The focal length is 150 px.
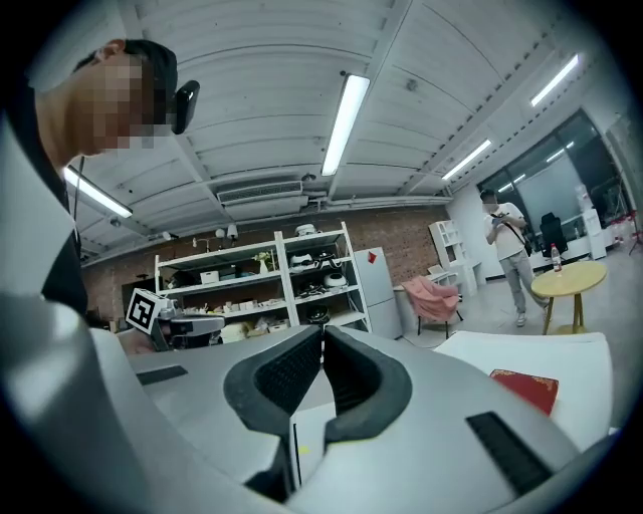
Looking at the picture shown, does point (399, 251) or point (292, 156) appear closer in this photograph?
point (292, 156)

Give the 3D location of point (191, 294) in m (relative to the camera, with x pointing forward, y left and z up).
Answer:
(2.235, 2.402, -0.761)

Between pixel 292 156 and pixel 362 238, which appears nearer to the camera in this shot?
pixel 292 156

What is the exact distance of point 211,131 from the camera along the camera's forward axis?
3.918 feet

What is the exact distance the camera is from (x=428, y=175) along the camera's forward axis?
8.618 ft

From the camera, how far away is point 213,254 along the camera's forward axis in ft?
6.298

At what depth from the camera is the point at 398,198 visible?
3.075m

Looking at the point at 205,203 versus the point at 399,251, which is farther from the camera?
the point at 399,251

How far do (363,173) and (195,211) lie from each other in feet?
10.868

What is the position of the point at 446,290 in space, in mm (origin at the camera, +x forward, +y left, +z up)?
(2032, -1992, -606)

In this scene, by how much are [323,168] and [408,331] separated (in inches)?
114.28

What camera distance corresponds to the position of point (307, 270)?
215.6cm

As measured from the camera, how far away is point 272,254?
2.128m

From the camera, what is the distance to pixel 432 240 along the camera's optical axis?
3538mm

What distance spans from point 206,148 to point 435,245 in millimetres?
4967

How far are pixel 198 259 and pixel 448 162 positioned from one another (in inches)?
200.06

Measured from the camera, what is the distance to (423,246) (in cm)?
342.6
